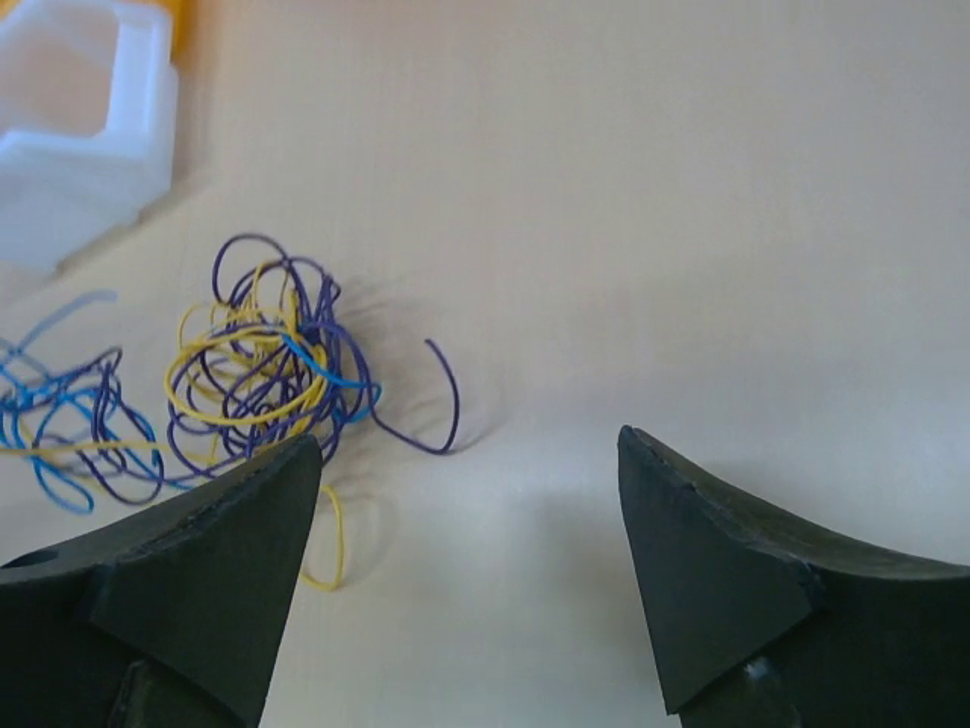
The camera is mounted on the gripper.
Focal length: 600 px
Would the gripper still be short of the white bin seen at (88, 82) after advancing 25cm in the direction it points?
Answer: yes
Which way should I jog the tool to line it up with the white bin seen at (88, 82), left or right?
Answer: left
